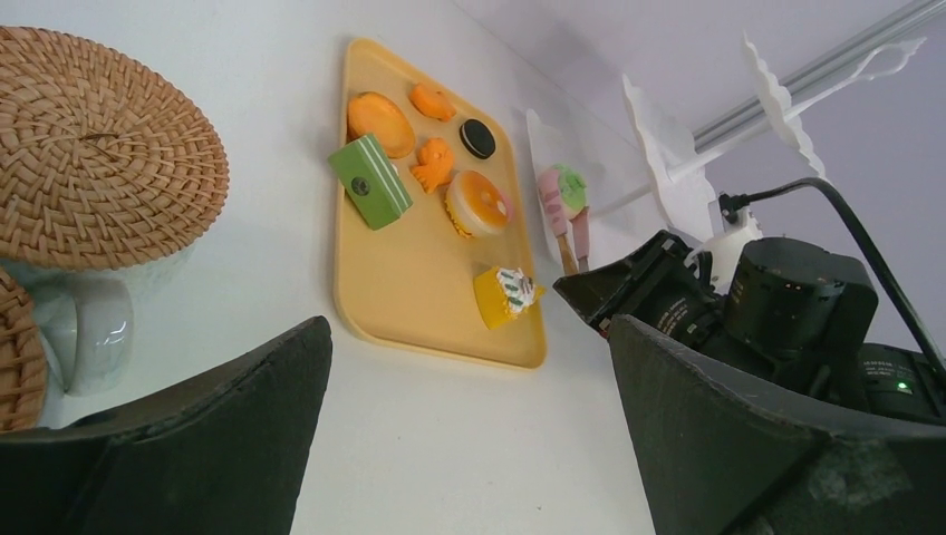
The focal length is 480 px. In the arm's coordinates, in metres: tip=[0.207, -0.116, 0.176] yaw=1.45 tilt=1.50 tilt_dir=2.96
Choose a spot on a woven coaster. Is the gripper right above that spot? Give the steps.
Woven coaster: pixel (116, 173)
Going straight down, the gripper lands at: (246, 436)
Offset right in the image ≈ -0.101 m
Offset up in the image ≈ 0.058 m
Image right, in the arm's axes = (cos(yaw), sin(yaw)) = (cos(1.45), sin(1.45)) = (0.121, 0.993)
Image up, in the arm's axes = (-sin(yaw), cos(yaw)) = (-0.993, 0.121)
Move = offset right · image right + offset up · image up = -0.101 · (0.121, 0.993) + 0.058 · (-0.993, 0.121) = (-0.070, -0.093) m
New position = tip + move = (0.207, -0.116) + (-0.070, -0.093) = (0.137, -0.209) m
Distance to move = √((-0.070)² + (-0.093)²) = 0.116 m
Lined up (within 0.02 m)? 0.116 ≥ 0.02, so no
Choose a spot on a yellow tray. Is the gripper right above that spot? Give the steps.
Yellow tray: pixel (408, 266)
Going straight down, the gripper lands at: (246, 436)
Offset right in the image ≈ 0.091 m
Offset up in the image ≈ 0.151 m
Image right, in the arm's axes = (cos(yaw), sin(yaw)) = (cos(1.45), sin(1.45)) = (0.121, 0.993)
Image up, in the arm's axes = (-sin(yaw), cos(yaw)) = (-0.993, 0.121)
Move = offset right · image right + offset up · image up = 0.091 · (0.121, 0.993) + 0.151 · (-0.993, 0.121) = (-0.139, 0.109) m
New position = tip + move = (0.207, -0.116) + (-0.139, 0.109) = (0.068, -0.007) m
Distance to move = √((-0.139)² + 0.109²) = 0.177 m
Lined up (within 0.02 m)? 0.177 ≥ 0.02, so no
